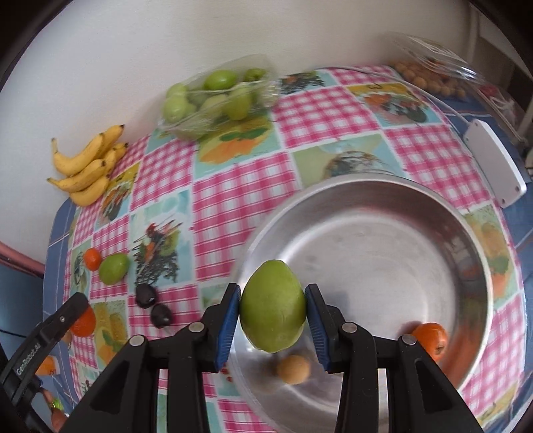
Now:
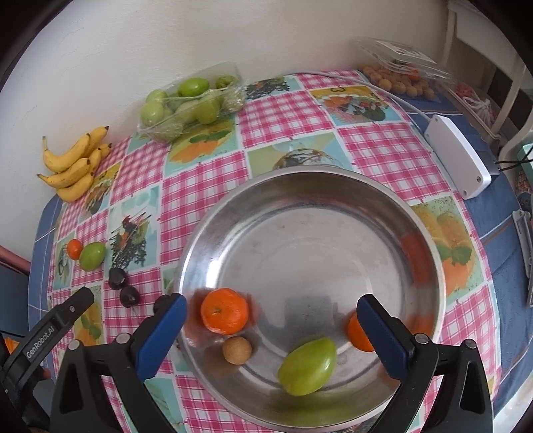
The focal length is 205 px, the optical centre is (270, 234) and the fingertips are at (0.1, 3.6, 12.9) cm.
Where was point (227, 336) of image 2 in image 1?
[281, 356]
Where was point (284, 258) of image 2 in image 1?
[344, 274]
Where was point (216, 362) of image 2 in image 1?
[268, 383]
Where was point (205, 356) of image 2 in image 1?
[256, 376]
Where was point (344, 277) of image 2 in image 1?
[403, 293]
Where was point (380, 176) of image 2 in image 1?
[430, 183]
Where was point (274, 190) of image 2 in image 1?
[331, 199]
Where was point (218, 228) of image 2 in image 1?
[271, 242]
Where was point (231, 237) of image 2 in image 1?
[284, 252]
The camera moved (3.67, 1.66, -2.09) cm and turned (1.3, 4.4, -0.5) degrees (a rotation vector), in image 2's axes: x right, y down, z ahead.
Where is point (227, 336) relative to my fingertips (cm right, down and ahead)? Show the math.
Match in image 1: (281, 356)
Lens distortion: too large to triangulate
Depth ≈ 17.0 cm
Right of the camera ≈ -4.0 cm
Down from the camera ≈ 9.4 cm
Offset = (right, down, depth) − fingertips = (-4.0, 9.4, 17.0) − (0.1, 3.6, 12.9) = (-4.1, 5.8, 4.1) cm
Is that point where the fingertips would close? no
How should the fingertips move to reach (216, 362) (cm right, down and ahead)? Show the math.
Match in image 1: (268, 383)
Lens distortion: too large to triangulate
Depth ≈ 15.2 cm
Right of the camera ≈ -4.8 cm
Down from the camera ≈ 11.4 cm
Offset = (right, down, depth) − fingertips = (-4.8, 11.4, 15.2) − (0.1, 3.6, 12.9) = (-4.9, 7.8, 2.3) cm
Is that point where the fingertips would close? no
